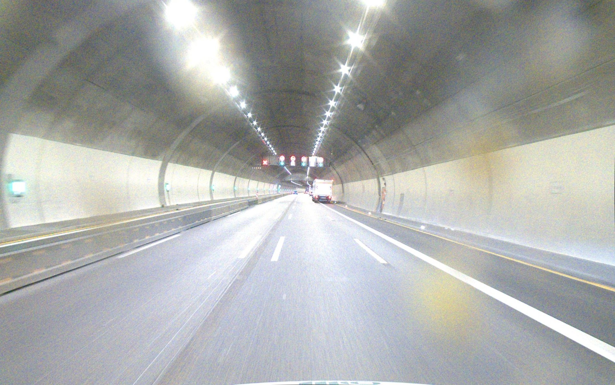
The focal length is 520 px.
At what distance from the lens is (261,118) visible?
1881 inches

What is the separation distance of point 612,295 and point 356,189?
5839 centimetres

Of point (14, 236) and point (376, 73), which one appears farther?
point (376, 73)

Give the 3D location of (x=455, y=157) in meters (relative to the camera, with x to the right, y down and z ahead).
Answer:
(6.44, -1.36, 23.25)

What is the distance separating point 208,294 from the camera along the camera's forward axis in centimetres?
761

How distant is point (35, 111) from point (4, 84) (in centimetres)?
235

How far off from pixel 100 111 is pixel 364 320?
62.6 ft

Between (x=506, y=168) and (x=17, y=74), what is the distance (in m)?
15.9

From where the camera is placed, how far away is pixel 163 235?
16.0 metres

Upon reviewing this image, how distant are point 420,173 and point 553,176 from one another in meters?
16.0

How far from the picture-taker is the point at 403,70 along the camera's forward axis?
21.5 meters

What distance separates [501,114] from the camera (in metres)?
16.7

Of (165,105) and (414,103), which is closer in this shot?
(414,103)

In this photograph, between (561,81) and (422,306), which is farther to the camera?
(561,81)

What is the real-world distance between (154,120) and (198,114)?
5952mm

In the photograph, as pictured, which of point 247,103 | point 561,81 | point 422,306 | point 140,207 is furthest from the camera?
point 247,103

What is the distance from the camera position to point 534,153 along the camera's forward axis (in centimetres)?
1564

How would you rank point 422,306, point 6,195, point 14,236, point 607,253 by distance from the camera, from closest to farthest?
point 422,306
point 607,253
point 14,236
point 6,195

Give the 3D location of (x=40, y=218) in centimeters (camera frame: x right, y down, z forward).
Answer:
(-990, 100, 1879)

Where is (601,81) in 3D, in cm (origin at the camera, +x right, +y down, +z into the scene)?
(630, -224, 1130)

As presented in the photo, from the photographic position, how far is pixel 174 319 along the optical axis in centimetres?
610

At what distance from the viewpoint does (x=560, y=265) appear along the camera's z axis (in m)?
11.0

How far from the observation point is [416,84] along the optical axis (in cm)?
2177
